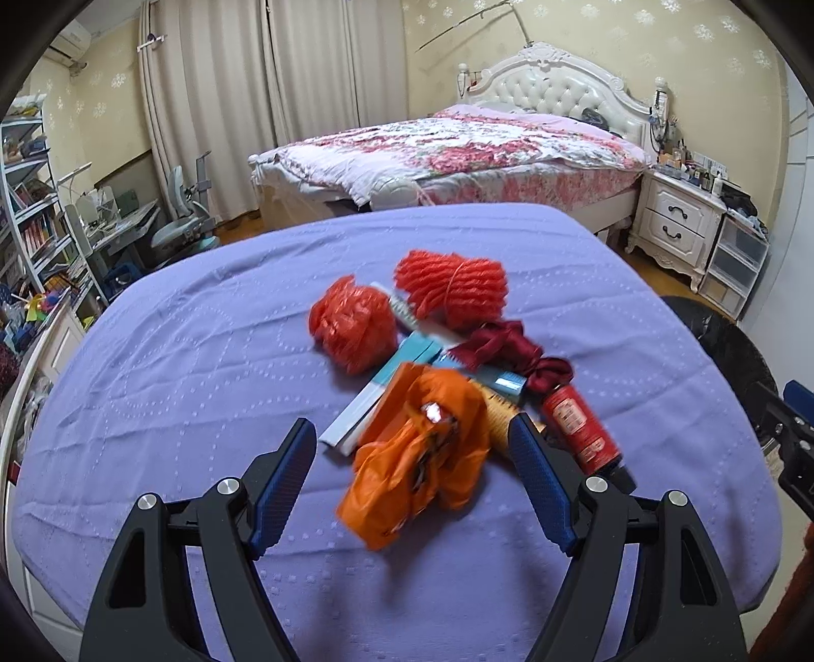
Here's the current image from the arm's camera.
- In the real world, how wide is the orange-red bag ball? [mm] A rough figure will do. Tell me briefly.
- It measures about 53 millimetres.
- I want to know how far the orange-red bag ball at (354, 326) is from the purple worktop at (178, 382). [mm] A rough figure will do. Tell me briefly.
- The distance is about 166 millimetres.
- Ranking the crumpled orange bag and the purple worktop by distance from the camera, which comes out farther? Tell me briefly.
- The purple worktop, by depth.
